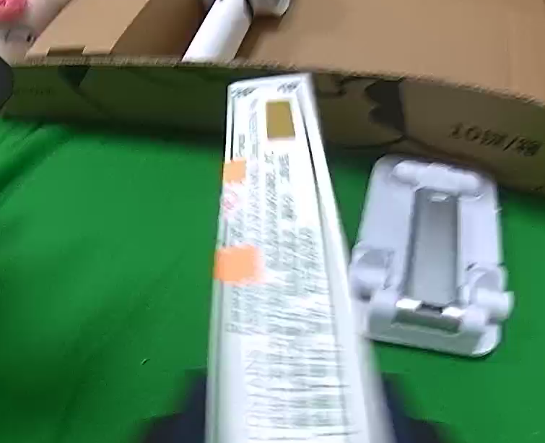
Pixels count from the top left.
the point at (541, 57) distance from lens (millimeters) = 243
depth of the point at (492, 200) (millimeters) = 182
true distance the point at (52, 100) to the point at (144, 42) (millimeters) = 71
